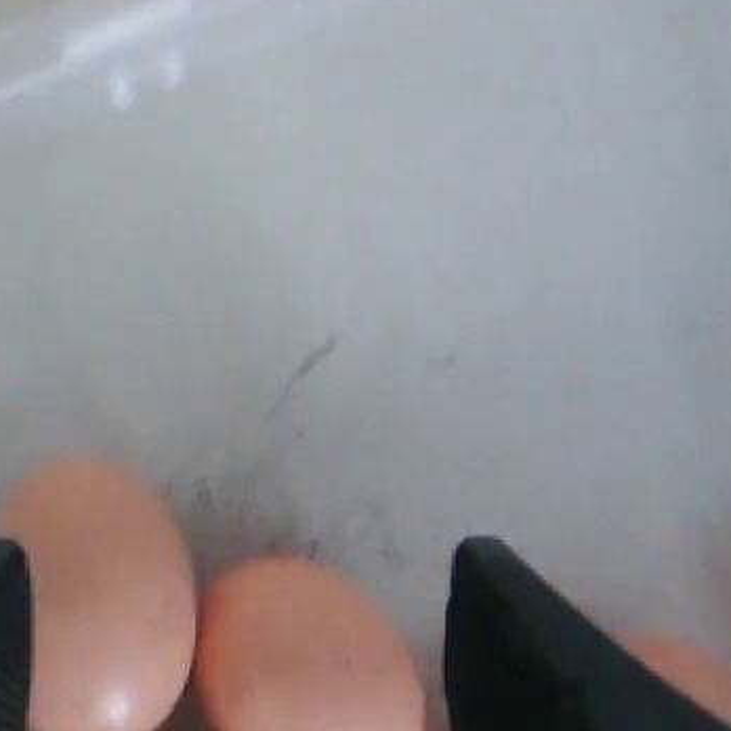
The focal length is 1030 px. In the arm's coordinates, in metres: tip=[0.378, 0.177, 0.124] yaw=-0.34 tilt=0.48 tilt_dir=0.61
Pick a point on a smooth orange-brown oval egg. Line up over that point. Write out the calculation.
Smooth orange-brown oval egg: pixel (116, 597)
Where the gripper would land: (115, 511)
Gap right in the picture ≈ -0.001 m
Gap up in the picture ≈ -0.016 m
Picture right, in the arm's axes = (cos(yaw), sin(yaw)) = (cos(-0.34), sin(-0.34)) = (0.943, -0.333)
Picture up, in the arm's axes = (-sin(yaw), cos(yaw)) = (0.333, 0.943)
Move = gap right · picture right + gap up · picture up = -0.001 · (0.943, -0.333) + (-0.016) · (0.333, 0.943) = (-0.006, -0.015) m
Target = tip + move = (0.378, 0.177) + (-0.006, -0.015) = (0.372, 0.162) m
Distance to move = √((-0.006)² + (-0.015)²) = 0.016 m
Lined up before moving (within 0.02 m)? 0.016 < 0.02, so yes
